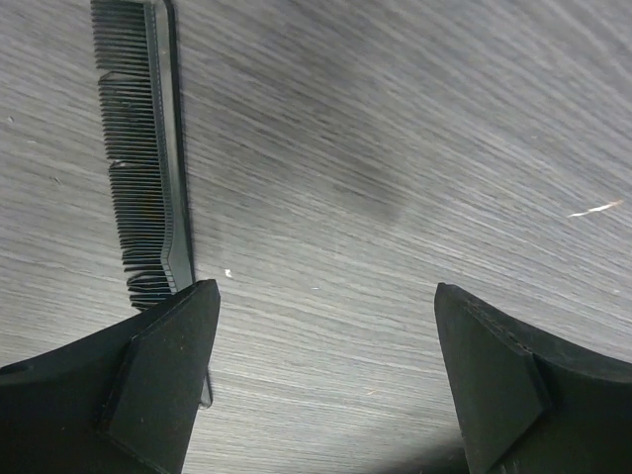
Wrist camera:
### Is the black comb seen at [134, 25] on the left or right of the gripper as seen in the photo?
left

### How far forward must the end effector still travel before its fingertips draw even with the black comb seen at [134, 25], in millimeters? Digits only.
39

